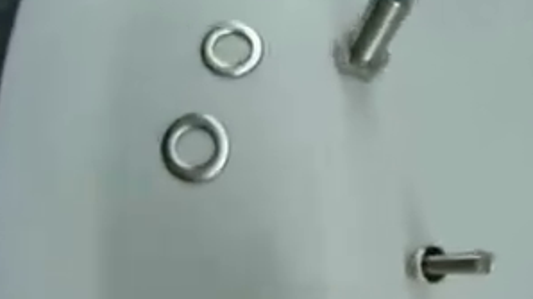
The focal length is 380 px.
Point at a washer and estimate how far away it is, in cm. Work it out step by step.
Pixel: (195, 172)
Edges: (194, 113), (194, 181)
Span in pixels = 181 - 113 = 68 px
Physical span ≈ 3.6 cm
Distance from the camera = focal length * physical span / span in pixels = 380 * 3.6 / 68 = 20.1 cm
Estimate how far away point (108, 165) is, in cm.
18.2
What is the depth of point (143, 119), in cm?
19.1
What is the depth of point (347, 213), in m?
0.188
